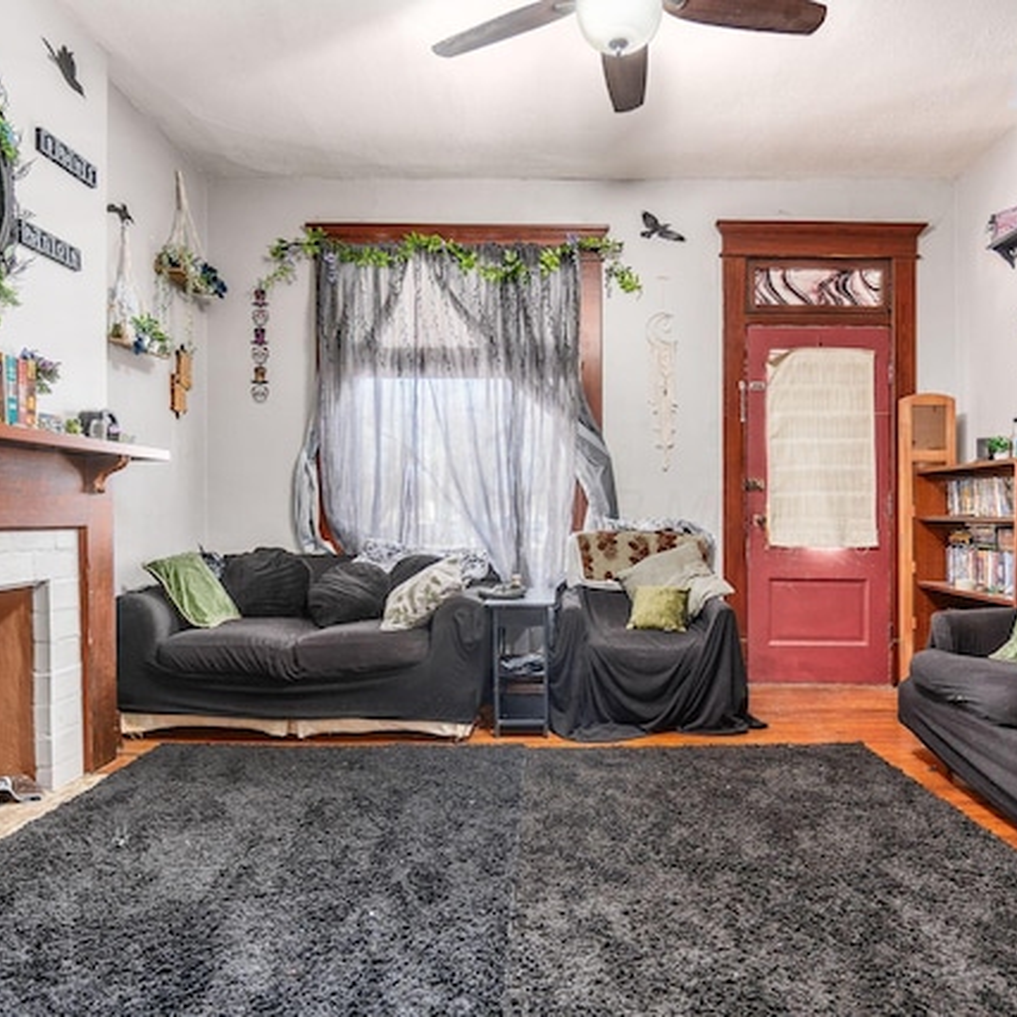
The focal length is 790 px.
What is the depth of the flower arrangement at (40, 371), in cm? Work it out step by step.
Endpoints: (27, 348), (48, 393)
Actual size ≈ 17.9 cm
Apparent size = √((48 - 27)² + (393 - 348)²) = 50 px
Distance = focal length · actual size / apparent size = 790 · 17.9 / 50 = 282.8 cm
